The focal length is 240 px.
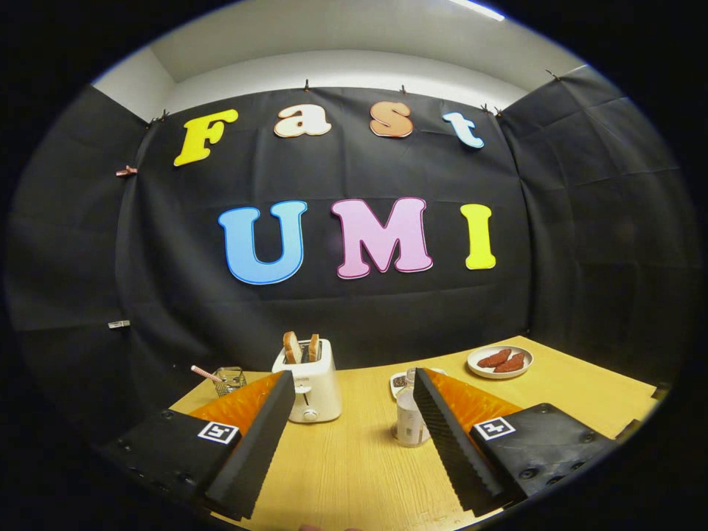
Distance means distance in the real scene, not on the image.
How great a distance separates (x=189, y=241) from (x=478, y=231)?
110.7 cm

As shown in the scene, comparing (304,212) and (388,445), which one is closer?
(388,445)

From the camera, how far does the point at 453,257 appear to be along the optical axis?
864 millimetres

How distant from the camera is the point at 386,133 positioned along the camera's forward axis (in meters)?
0.867

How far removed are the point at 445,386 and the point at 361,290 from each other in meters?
0.682

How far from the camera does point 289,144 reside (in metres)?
0.792

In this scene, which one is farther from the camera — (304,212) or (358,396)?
(304,212)

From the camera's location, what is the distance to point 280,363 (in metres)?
0.445

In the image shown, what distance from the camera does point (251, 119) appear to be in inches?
30.63

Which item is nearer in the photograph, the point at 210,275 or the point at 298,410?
the point at 298,410

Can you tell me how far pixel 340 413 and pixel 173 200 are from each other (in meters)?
0.972

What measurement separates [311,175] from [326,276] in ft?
1.352

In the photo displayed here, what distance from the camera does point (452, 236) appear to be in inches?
34.26

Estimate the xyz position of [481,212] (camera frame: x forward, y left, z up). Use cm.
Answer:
(90.9, -54.0, 26.7)

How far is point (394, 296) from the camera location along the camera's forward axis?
808 millimetres

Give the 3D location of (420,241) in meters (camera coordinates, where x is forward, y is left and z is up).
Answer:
(0.838, -0.238, 0.100)

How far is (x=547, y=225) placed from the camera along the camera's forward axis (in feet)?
2.876

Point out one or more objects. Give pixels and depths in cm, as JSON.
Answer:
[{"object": "bottle", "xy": [410, 418], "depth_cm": 29.4}]
